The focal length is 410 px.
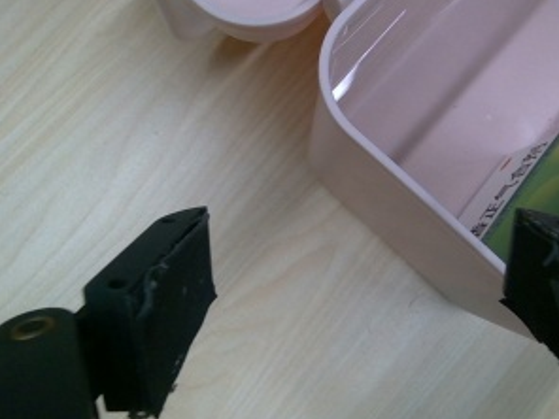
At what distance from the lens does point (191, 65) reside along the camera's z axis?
25.2 centimetres

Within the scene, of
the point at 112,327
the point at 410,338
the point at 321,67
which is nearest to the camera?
the point at 112,327

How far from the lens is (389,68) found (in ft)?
0.815

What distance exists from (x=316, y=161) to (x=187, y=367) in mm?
138

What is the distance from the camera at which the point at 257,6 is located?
0.453 feet

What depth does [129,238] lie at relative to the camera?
245mm

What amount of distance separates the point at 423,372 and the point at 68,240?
22.0 cm

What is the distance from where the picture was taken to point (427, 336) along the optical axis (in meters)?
0.238

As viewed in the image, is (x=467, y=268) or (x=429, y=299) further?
(x=429, y=299)

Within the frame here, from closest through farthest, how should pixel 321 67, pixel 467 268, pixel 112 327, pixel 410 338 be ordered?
1. pixel 112 327
2. pixel 321 67
3. pixel 467 268
4. pixel 410 338

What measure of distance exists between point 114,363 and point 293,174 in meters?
0.187

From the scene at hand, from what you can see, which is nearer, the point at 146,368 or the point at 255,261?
the point at 146,368

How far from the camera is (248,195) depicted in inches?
9.67

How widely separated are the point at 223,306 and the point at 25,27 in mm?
200

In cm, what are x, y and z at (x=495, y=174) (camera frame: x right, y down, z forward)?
(13.1, -2.1, 23.5)

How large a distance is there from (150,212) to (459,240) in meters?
0.179

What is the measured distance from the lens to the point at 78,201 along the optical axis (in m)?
0.247

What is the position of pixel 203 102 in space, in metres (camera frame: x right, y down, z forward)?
(-0.045, -0.063, 0.250)

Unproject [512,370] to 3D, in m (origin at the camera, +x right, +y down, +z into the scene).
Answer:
(0.143, 0.100, 0.236)

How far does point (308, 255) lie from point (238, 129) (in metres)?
0.086

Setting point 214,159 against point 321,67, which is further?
point 214,159

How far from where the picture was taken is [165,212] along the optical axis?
9.68 inches

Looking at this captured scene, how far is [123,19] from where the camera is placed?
0.255 meters
